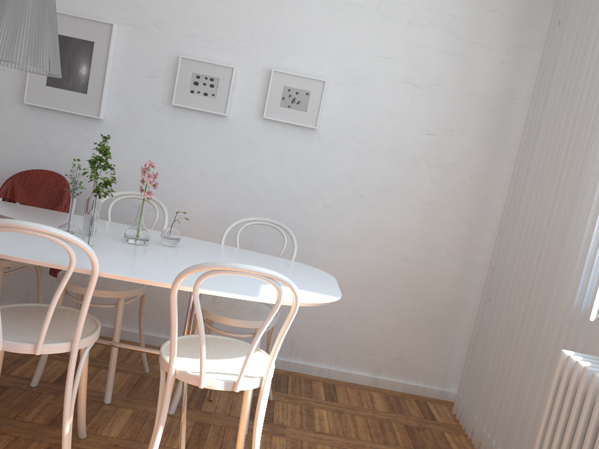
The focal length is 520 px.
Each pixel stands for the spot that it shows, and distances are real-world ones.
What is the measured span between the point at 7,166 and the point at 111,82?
2.53 ft

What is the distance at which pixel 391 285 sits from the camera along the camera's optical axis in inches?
122

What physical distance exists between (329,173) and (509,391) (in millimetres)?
1471

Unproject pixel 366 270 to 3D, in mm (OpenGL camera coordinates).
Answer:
(397, -219, -3076)

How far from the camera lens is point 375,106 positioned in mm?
2949

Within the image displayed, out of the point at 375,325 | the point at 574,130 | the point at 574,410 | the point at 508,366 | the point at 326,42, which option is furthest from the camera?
the point at 375,325

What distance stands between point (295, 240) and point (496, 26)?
1.66 metres

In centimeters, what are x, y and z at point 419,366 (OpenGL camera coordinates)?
(73, -81, -316)

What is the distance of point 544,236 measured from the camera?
2.35 m

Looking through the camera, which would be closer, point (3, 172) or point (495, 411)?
point (495, 411)

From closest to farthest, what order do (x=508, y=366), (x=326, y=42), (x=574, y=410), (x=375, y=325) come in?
(x=574, y=410), (x=508, y=366), (x=326, y=42), (x=375, y=325)

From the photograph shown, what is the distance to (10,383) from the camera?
2.35 metres

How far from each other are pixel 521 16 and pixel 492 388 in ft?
6.64

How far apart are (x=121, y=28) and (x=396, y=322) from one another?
7.58ft

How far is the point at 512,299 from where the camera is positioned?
2554 mm

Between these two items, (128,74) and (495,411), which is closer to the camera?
(495,411)

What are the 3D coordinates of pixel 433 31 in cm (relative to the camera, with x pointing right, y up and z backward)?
(75, 113, -290)

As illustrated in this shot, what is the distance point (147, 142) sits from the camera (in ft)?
9.72

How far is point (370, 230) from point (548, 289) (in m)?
1.08

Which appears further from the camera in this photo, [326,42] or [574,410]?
[326,42]

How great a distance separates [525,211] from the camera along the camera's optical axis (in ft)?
8.53

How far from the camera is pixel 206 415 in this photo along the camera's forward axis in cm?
243

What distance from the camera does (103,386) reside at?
2.50 metres
